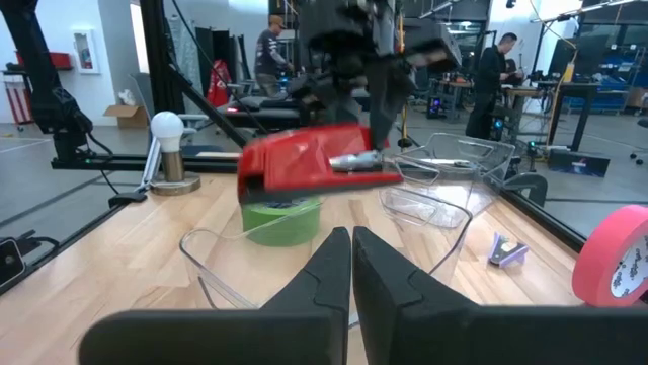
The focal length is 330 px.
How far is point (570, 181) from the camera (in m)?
3.446
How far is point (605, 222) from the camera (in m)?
0.327
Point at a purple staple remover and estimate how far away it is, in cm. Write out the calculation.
Pixel: (500, 258)
Edges: (492, 247), (524, 261)
Size in pixels = sqrt((524 - 492)^2 + (261 - 247)^2) = 35 px
Physical size ≈ 5.0 cm
Distance = focal length * physical size / size in pixels = 330 * 5.0 / 35 = 47.1 cm
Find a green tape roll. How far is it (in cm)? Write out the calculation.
Pixel: (291, 232)
Edges: (243, 227), (319, 220)
Size in pixels = sqrt((319 - 243)^2 + (227 - 220)^2) = 76 px
Physical size ≈ 11.3 cm
Distance = focal length * physical size / size in pixels = 330 * 11.3 / 76 = 49.1 cm
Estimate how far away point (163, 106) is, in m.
0.707
